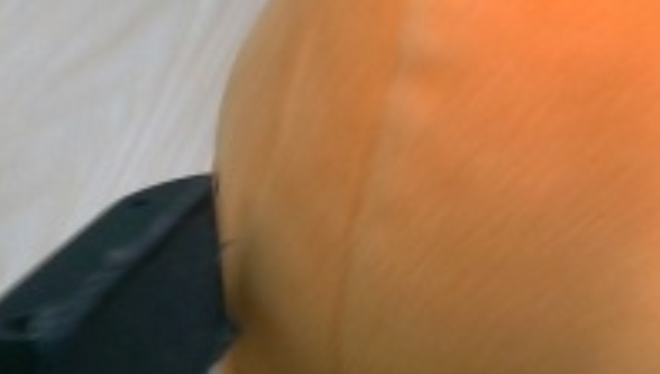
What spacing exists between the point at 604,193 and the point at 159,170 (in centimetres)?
16.4

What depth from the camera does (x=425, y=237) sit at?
0.253 feet

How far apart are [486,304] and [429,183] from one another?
14 mm

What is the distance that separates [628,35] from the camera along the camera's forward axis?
76 mm

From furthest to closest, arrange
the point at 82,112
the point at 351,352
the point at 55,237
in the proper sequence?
the point at 82,112
the point at 55,237
the point at 351,352

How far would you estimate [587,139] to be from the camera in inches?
2.94

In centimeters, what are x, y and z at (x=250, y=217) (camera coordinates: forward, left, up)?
(9.3, 0.9, -0.4)

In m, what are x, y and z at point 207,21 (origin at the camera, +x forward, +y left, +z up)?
(0.261, 0.041, 0.057)

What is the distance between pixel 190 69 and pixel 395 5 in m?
0.177

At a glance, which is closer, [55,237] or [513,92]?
[513,92]

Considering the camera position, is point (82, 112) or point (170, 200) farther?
point (82, 112)

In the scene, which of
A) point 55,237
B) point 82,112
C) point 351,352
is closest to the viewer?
point 351,352

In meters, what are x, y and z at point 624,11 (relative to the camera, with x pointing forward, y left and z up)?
(0.076, -0.032, 0.019)

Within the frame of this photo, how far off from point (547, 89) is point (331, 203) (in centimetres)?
2.6

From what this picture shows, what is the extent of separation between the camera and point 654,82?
0.075 metres

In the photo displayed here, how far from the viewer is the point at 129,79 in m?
0.246

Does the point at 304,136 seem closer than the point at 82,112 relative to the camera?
Yes

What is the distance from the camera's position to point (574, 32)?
0.248 feet

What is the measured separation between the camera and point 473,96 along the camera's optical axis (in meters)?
0.075

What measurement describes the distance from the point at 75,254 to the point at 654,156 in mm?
60

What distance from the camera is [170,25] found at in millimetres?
262

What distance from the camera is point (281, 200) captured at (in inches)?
3.46
